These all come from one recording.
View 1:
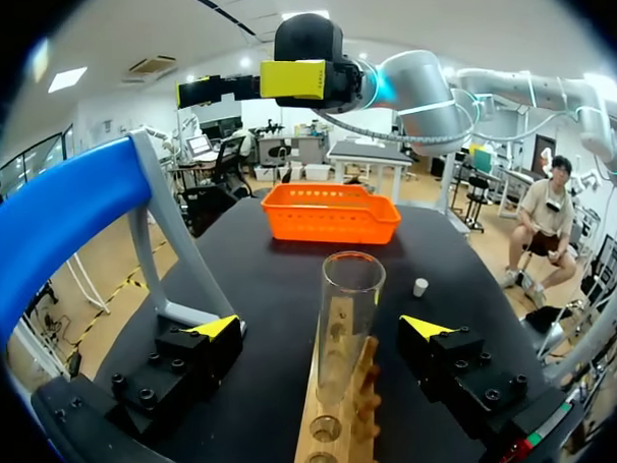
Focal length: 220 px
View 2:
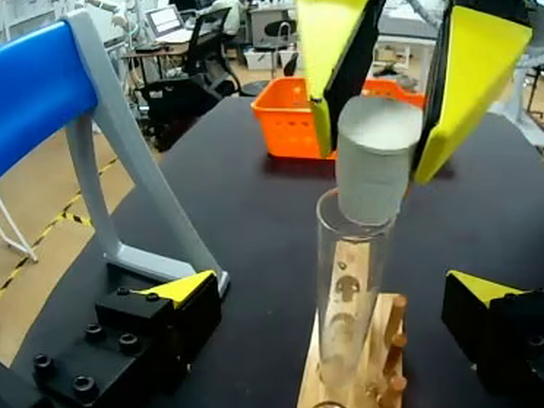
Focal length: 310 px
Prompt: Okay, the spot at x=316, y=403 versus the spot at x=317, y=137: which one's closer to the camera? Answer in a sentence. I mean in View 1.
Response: Pretty sure it's the spot at x=316, y=403.

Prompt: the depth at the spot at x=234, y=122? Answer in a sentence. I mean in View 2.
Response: I'd estimate 24.1 inches.

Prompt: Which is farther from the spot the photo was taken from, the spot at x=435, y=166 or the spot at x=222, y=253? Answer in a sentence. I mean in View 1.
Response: My answer is the spot at x=435, y=166.

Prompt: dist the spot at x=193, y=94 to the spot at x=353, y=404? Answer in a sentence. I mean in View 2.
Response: They're about 61.5 inches apart.

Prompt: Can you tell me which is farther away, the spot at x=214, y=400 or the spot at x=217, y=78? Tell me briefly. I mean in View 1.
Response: the spot at x=214, y=400

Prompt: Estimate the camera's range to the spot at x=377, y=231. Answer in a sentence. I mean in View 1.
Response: The spot at x=377, y=231 sits about 17.3 inches away.

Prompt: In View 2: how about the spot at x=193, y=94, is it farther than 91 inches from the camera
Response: No.

